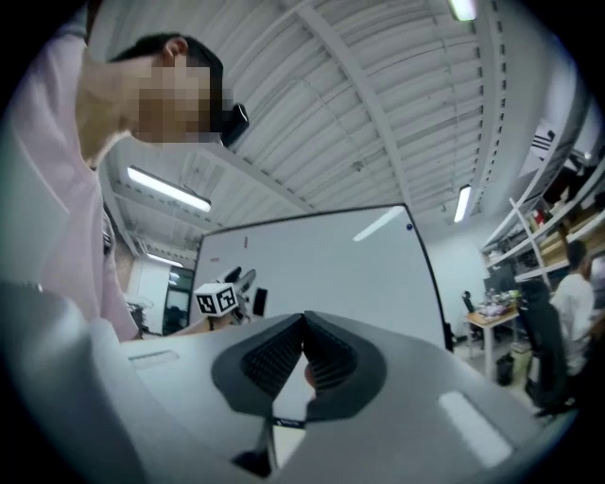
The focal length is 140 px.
Would you say the spot at pixel (302, 260) is behind the spot at pixel (362, 188), depth-wise, from the camera's view? Write 1 for yes and 0 for no.
0
Determine whether the spot at (259, 302) is positioned at a distance of less than 40 in from the camera. Write 1 for yes and 0 for no.
1
how far between the spot at pixel (276, 306) and the spot at (259, 302)
Answer in a sentence.
Between the spot at pixel (276, 306) and the spot at (259, 302), the distance is 2.9 in.
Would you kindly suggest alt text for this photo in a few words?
Gripper's view of a workspace with a whiteboard
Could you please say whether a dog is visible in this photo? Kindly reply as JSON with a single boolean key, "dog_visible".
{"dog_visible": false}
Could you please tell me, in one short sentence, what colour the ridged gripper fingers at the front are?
The gripper fingers are black.
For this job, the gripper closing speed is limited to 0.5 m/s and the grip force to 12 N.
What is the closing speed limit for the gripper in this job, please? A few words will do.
0.5 m/s
